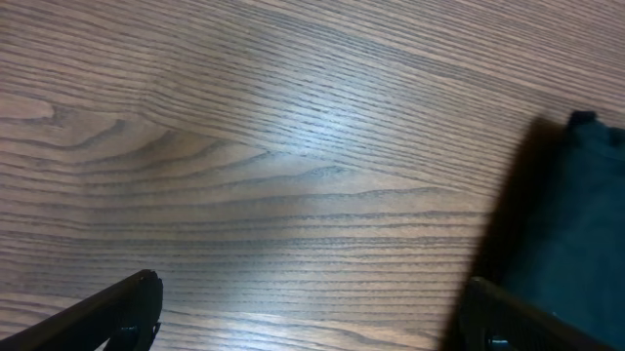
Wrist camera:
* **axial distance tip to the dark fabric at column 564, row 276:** 0.10 meters
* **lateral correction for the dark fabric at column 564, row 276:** Right
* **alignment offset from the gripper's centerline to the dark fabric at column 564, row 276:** Right: 0.18 meters, then down: 0.09 meters
